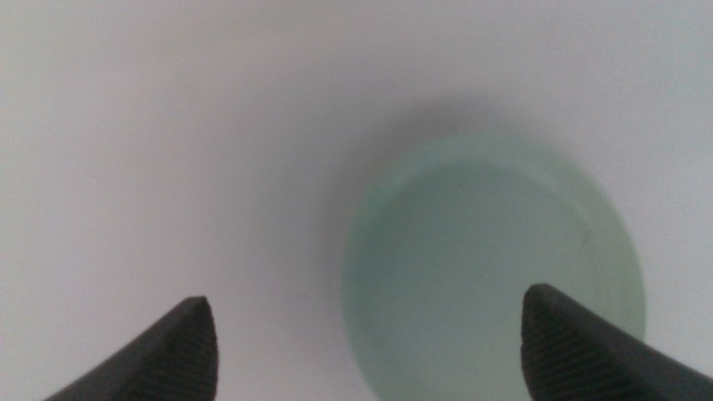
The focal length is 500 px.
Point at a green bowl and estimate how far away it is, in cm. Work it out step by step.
Position in the image: (489, 267)
Opposite edges: (343, 267), (640, 267)
Apparent size = 640 - 343 = 297 px
Real size ≈ 20.5 cm
Depth = focal length * real size / apparent size = 500 * 20.5 / 297 = 34.5 cm
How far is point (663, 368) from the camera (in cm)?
8.0
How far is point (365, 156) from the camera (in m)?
0.33
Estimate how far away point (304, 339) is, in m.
0.30
